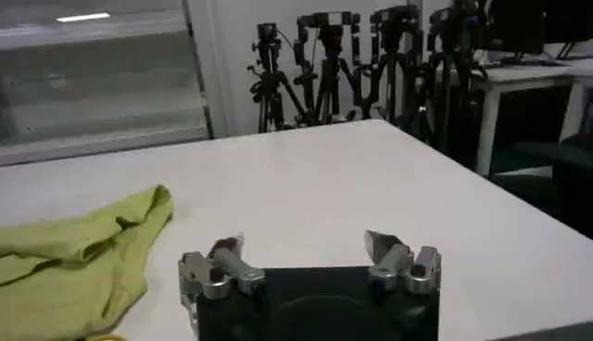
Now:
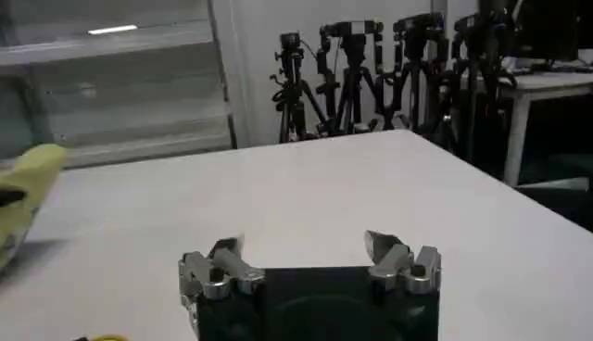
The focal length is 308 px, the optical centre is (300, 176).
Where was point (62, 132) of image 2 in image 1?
[28, 125]
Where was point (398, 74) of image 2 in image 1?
[375, 66]
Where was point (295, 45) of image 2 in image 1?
[272, 36]
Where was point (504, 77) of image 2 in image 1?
[476, 69]
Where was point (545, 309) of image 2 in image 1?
[501, 284]
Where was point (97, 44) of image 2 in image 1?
[64, 32]
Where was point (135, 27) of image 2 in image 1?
[107, 15]
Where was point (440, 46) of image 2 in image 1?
[415, 39]
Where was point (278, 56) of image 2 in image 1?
[255, 47]
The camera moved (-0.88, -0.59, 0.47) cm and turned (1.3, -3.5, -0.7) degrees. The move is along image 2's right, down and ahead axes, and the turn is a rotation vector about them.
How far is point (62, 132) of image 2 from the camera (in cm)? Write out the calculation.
In image 1: (28, 125)
Lens distortion: small
Without the rotation = (28, 125) rotated by (-1.3, 3.5, 0.7) degrees = (61, 131)
Disparity in x = 61 - 62 = -1 px, too small to triangulate
Depth by eye: about 142.0 cm
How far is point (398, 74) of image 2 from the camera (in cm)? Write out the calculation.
In image 1: (375, 66)
Lens distortion: small
Without the rotation = (375, 66) rotated by (-1.3, 3.5, 0.7) degrees = (396, 73)
Disparity in x = 396 - 398 = -2 px, too small to triangulate
Depth by eye: about 140.0 cm
